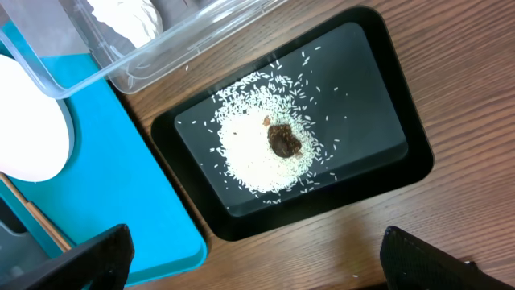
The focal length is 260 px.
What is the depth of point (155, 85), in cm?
33.0
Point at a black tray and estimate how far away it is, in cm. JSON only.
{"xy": [381, 161], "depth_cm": 30.9}
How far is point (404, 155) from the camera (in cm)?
30.1
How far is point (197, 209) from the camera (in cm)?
38.6
